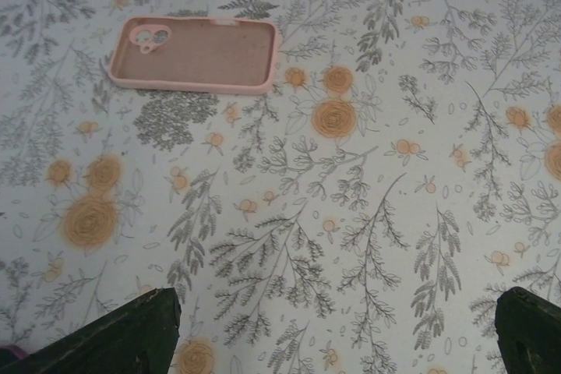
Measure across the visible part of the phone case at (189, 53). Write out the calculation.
Real size ≈ 15.5 cm
Edges: (116, 49), (275, 58)
Size in the image = sqrt((275 - 116)^2 + (58 - 49)^2) = 159 px
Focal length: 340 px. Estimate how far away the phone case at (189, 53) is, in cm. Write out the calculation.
Distance from the camera = focal length * real size / size in the image = 340 * 15.5 / 159 = 33.1 cm
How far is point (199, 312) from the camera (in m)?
0.251
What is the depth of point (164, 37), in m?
0.327
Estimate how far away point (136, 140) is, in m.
0.295
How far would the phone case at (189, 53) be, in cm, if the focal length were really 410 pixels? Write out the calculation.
Distance from the camera = focal length * real size / size in the image = 410 * 15.5 / 159 = 40.0 cm
